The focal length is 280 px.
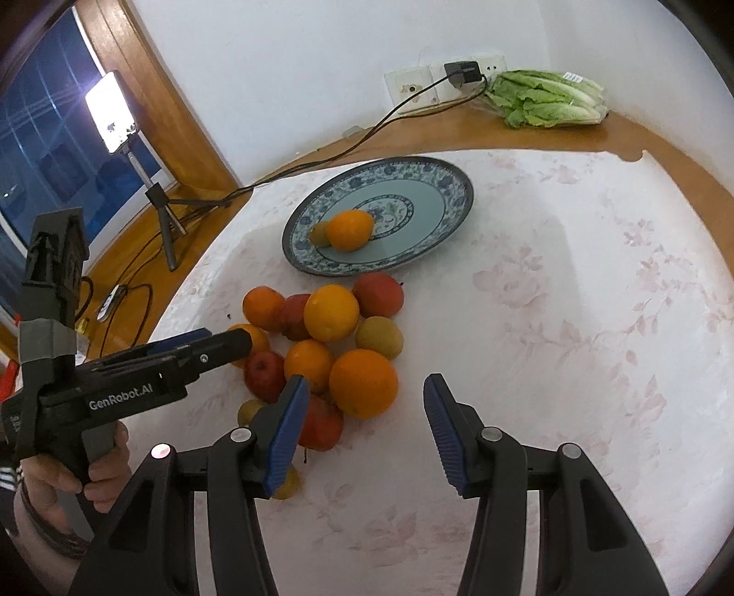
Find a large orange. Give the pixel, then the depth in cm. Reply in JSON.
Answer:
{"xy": [363, 383], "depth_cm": 13.0}

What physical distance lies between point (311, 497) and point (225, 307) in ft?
0.629

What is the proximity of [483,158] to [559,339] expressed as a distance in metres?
0.225

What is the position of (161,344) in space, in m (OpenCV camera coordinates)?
(-0.160, 0.028, 0.172)

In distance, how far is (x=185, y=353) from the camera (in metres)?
0.123

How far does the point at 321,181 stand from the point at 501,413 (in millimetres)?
343

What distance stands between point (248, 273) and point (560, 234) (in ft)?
0.933

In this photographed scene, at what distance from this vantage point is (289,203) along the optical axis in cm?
33.5

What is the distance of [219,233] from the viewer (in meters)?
0.383

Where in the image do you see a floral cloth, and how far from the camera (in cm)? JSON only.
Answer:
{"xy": [573, 297], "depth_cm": 14.3}

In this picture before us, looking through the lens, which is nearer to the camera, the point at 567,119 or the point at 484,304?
the point at 484,304

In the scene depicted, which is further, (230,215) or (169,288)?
(230,215)

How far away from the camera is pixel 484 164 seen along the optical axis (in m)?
0.255

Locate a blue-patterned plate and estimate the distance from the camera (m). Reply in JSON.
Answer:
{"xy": [454, 201], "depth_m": 0.216}

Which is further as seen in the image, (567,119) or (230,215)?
(230,215)

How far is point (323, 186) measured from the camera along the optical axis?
11.36 inches

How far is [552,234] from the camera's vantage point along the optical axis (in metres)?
0.175

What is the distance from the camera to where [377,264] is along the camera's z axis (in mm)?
203

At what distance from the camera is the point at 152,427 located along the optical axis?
7.46 inches

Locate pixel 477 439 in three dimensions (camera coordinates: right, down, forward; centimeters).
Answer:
(3.2, 3.9, 7.3)
